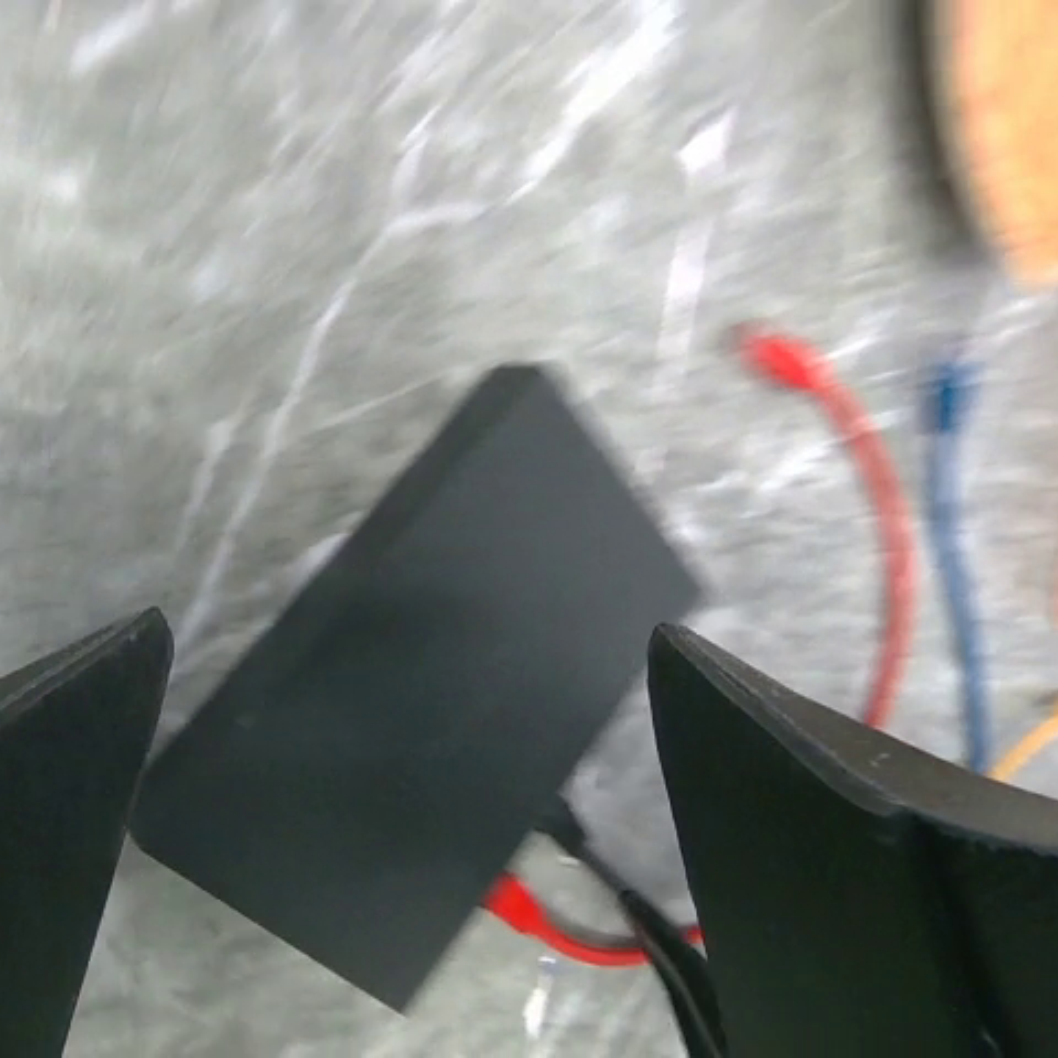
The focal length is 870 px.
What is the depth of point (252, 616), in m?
0.227
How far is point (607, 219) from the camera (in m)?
0.269
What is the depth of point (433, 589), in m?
0.226
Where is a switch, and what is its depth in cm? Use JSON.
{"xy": [419, 706], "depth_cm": 22.8}
